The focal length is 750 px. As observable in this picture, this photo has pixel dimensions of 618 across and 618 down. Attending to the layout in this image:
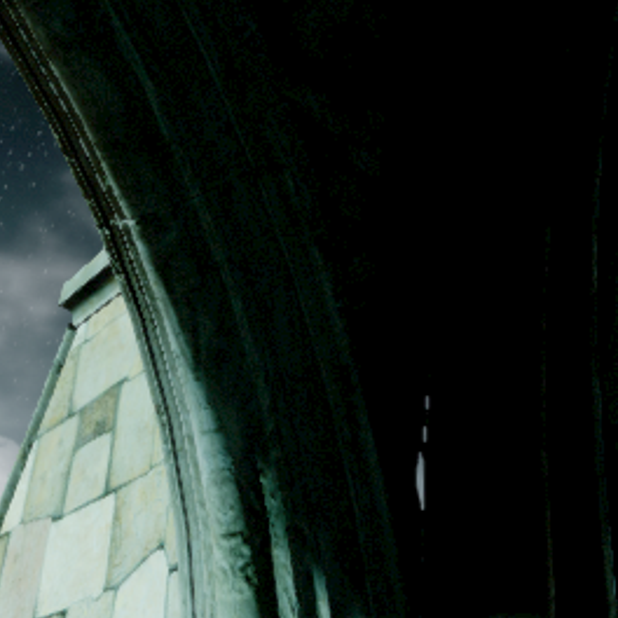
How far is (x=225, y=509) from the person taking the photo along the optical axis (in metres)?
1.76

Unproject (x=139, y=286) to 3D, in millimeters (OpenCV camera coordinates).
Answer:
(-436, -71, 1896)

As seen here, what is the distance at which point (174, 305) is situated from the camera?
1.74m

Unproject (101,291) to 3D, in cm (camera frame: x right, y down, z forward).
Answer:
(-111, -12, 397)

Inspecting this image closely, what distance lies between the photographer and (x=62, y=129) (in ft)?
6.00

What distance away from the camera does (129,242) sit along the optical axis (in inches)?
70.8

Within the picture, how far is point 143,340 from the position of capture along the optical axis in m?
2.00

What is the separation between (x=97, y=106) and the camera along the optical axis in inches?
62.3

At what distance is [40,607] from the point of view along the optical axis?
3.31m

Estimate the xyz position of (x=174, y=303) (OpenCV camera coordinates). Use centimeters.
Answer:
(-32, -3, 174)

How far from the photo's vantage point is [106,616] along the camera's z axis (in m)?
2.90

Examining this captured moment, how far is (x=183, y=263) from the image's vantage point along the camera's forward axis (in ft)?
5.63
